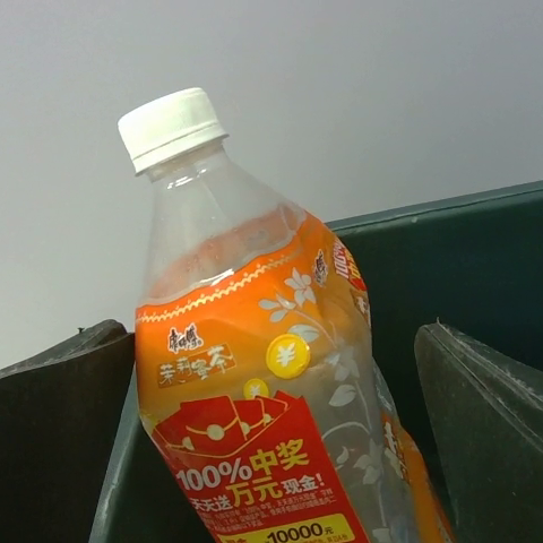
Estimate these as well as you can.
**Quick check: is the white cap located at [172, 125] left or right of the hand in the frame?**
Left.

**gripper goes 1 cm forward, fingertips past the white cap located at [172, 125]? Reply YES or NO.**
NO.

